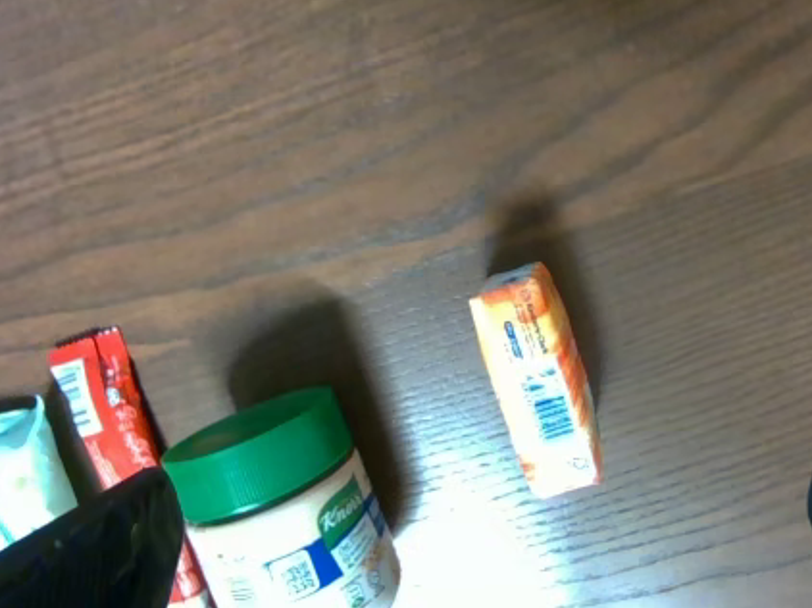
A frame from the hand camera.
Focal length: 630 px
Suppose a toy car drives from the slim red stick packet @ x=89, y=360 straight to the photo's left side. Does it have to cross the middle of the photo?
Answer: no
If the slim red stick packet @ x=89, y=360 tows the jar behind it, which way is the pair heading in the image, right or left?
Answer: left
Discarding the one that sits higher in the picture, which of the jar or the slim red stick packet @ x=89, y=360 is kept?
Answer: the jar
